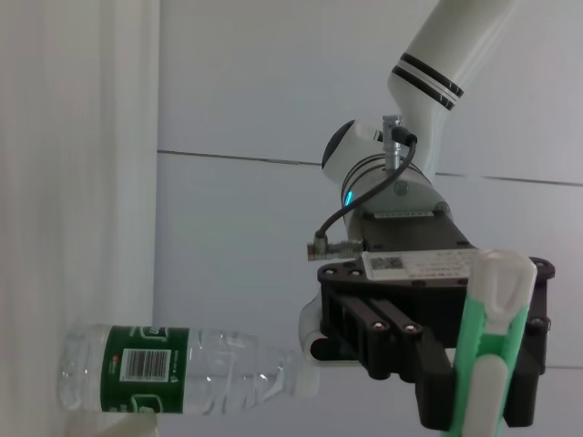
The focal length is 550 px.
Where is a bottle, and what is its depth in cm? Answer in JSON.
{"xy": [120, 369], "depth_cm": 36.7}
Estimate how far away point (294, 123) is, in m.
0.826
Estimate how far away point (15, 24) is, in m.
0.261
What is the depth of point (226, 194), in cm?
85.6
